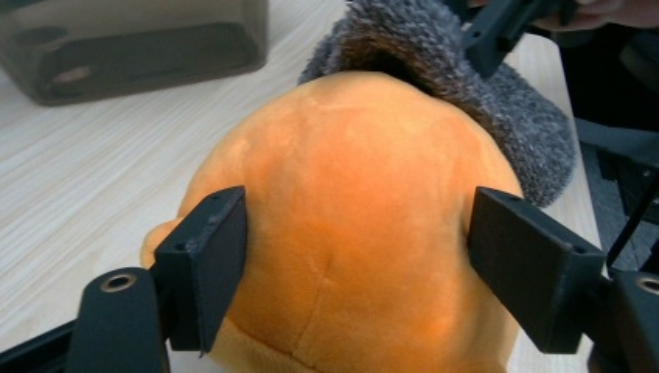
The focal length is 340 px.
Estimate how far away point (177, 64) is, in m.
0.279
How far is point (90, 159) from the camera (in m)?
0.227
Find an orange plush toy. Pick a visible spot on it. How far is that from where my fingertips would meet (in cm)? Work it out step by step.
Where the fingertips would meet: pixel (358, 209), depth ≈ 11.4 cm
Orange plush toy: pixel (362, 157), depth ≈ 8.8 cm
Forward = object depth - fingertip depth = 8.8 - 11.4 = -2.6 cm
Right of the fingertips ≈ -0.1 cm
Down from the fingertips ≈ -1.5 cm
Distance = √(forward² + right² + down²) = √((-2.6)² + (-0.1)² + (-1.5)²) = 3.0 cm
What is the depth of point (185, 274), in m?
0.063
